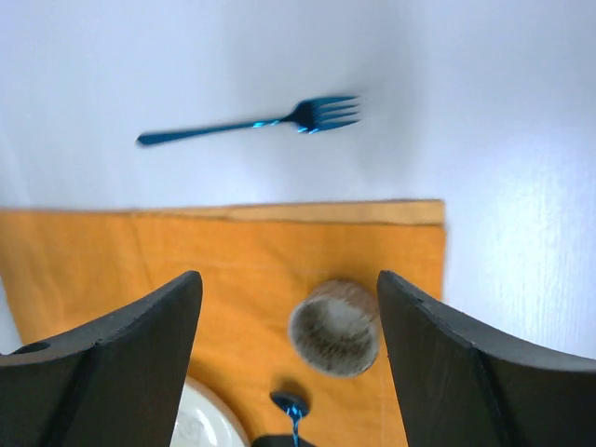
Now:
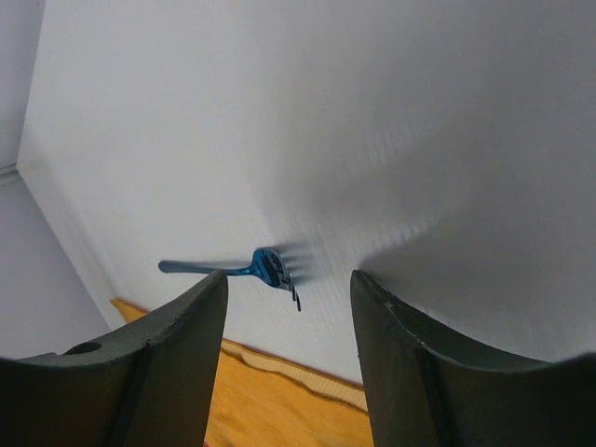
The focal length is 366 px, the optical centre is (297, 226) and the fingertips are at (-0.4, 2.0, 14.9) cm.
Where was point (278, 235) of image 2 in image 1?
[342, 76]
